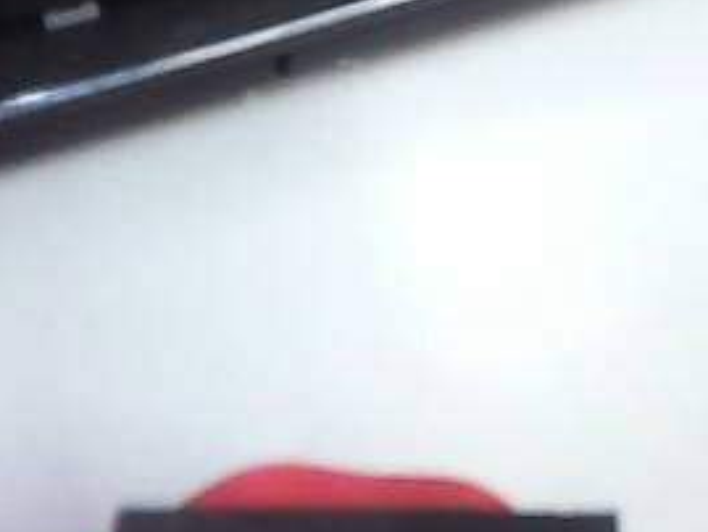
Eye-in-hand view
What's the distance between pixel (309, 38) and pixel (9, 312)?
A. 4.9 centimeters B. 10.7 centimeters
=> A.
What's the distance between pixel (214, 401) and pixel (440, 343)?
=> 2.8 centimeters
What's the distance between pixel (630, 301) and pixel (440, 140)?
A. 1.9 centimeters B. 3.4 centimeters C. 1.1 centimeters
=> B.
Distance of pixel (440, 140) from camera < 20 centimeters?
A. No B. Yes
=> B.
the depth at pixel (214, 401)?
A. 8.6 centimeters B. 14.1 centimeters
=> B.
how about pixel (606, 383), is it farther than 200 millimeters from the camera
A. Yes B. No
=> B.
